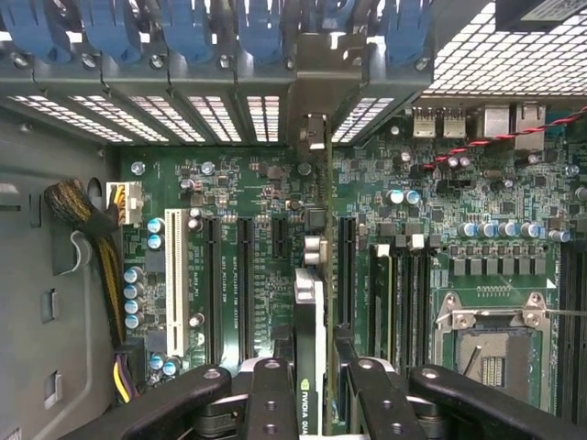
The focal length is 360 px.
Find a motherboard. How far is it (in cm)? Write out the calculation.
Location: (449, 249)
Edges: (123, 240), (561, 267)
Size in pixels = sqrt((561 - 123)**2 + (267 - 240)**2) = 439 px
True size ~ 27.4 cm
Depth = focal length * true size / size in pixels = 360 * 27.4 / 439 = 22.5 cm
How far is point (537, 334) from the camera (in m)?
0.229
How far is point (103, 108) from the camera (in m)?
0.137
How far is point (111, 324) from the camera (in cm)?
21.1
